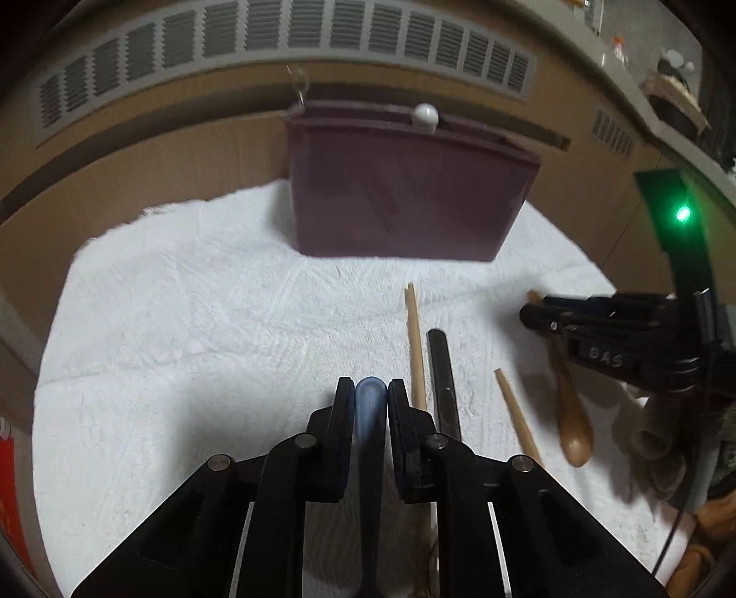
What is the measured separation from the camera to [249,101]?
0.188 meters

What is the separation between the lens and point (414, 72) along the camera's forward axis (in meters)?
0.208

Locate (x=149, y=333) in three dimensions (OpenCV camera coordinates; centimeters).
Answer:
(-14.3, 1.5, 14.4)

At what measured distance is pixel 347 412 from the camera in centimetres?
9.5

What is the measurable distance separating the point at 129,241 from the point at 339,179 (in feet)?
0.700

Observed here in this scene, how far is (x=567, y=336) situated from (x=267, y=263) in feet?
0.661

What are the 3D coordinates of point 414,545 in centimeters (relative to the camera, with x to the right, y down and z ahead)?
(2.1, 10.7, 9.5)

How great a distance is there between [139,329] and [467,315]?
22.8 centimetres

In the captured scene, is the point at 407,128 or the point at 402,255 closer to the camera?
the point at 407,128

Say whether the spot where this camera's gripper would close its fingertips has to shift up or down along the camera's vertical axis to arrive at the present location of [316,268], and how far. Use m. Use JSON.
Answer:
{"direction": "up", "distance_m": 0.065}

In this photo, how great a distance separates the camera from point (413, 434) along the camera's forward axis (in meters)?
0.082

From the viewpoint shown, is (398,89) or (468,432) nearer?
(468,432)

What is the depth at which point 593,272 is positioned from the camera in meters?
0.263

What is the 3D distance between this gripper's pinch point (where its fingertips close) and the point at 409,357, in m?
0.040

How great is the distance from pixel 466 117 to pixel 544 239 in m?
0.176

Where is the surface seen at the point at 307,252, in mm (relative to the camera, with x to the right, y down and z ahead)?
(-46, -43, 204)

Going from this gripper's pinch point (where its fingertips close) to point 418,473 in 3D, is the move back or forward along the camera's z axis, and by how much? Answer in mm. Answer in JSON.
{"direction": "back", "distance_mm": 63}

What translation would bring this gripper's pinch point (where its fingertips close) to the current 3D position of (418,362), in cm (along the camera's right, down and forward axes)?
(2.9, -0.5, 2.9)

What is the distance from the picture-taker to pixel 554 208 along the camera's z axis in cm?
44.8

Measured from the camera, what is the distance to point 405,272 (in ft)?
0.687

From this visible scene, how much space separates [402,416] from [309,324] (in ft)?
0.310

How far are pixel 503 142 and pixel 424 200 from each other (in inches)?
4.60

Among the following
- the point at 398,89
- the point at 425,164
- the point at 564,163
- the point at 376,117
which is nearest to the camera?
the point at 425,164

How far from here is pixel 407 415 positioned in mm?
92

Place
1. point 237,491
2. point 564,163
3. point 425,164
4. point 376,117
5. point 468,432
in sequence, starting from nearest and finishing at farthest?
point 237,491 → point 468,432 → point 425,164 → point 376,117 → point 564,163

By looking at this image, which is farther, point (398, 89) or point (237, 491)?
point (398, 89)

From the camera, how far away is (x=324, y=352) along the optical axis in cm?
15.7
